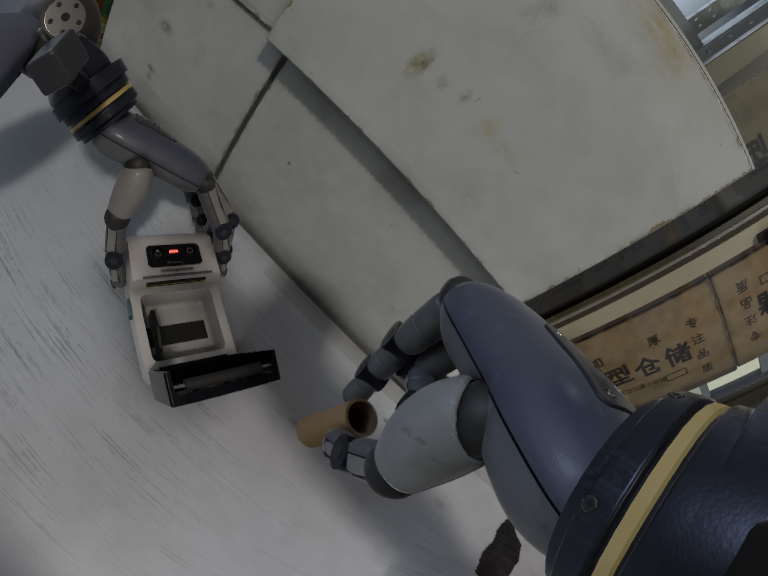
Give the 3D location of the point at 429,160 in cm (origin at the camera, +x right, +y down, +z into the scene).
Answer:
(3.3, -9.2, 26.3)

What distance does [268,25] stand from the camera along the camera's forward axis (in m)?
0.260

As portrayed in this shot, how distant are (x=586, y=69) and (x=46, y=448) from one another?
45.9 centimetres

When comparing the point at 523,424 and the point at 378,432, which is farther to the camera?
the point at 378,432

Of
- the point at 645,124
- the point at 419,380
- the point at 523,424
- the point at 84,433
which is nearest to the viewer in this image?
the point at 523,424

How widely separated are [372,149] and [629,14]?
0.729ft

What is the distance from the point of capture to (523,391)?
0.271ft

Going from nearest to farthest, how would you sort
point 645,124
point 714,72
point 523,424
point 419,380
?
point 523,424
point 419,380
point 645,124
point 714,72

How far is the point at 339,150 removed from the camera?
0.314 metres

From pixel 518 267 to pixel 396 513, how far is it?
11.40 inches

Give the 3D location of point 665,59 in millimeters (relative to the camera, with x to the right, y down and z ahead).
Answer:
(171, -139, 156)

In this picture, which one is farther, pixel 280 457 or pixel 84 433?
pixel 280 457

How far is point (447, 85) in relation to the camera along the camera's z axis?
22.7cm

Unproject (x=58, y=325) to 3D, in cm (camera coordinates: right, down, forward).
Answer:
(-27.2, 3.1, 23.4)

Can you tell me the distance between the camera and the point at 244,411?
0.318 metres

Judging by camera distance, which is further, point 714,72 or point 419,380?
point 714,72

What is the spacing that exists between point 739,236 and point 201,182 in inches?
24.37

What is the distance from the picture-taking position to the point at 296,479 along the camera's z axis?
31.8 cm

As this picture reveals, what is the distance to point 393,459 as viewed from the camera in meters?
0.106

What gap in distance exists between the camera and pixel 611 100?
0.187 meters

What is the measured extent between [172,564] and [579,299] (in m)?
0.606

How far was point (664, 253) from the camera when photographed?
1.428ft

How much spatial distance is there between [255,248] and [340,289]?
0.107 meters
